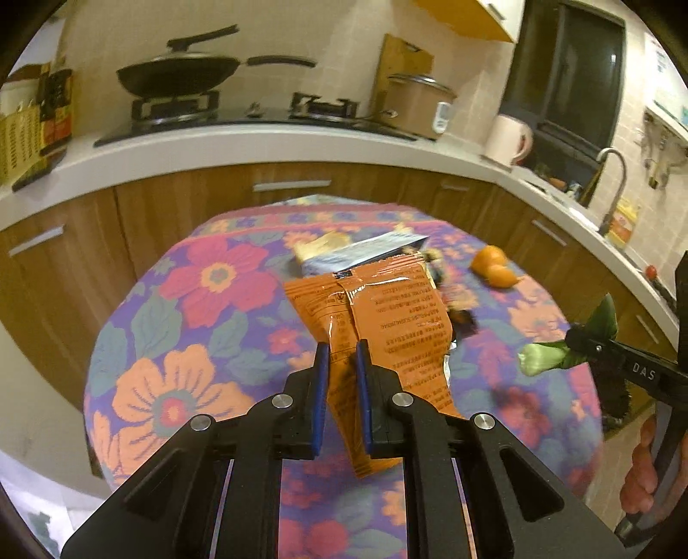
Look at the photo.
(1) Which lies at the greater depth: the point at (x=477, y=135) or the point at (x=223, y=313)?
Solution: The point at (x=477, y=135).
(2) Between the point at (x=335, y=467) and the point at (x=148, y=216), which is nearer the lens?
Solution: The point at (x=335, y=467).
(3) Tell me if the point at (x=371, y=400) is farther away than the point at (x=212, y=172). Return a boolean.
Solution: False
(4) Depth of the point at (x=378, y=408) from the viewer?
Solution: 0.073 meters.
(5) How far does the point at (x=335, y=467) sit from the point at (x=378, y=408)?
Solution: 0.111 meters.
